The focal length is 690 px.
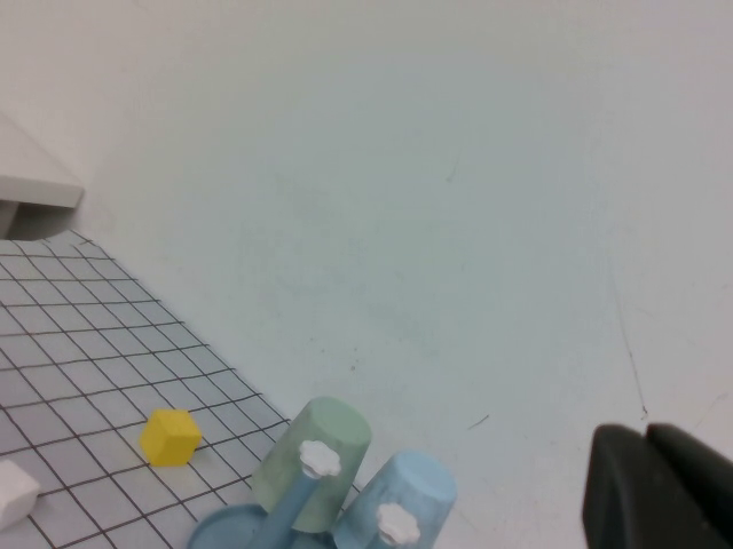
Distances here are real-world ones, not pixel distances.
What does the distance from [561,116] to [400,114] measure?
146 mm

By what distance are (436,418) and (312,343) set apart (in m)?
0.148

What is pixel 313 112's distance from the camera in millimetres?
683

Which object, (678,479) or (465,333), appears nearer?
(678,479)

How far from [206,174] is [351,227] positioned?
0.191 metres

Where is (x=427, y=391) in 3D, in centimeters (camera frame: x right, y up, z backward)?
(6.5, -10.0, -63.3)

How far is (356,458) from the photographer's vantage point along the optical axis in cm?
46.9

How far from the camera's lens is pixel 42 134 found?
0.878 metres

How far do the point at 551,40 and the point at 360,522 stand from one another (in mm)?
404

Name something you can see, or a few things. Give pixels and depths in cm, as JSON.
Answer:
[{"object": "green cup", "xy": [332, 423], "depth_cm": 46.5}]

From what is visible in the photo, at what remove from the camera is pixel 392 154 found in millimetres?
642

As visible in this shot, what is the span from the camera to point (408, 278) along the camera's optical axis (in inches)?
25.15

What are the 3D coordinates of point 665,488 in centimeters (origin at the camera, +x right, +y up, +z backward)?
(4.0, -2.7, -9.0)

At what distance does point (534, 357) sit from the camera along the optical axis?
0.584 meters

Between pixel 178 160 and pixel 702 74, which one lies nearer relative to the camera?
pixel 702 74

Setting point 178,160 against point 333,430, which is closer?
point 333,430

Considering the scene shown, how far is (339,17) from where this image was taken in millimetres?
663

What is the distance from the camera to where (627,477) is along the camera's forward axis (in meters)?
0.094
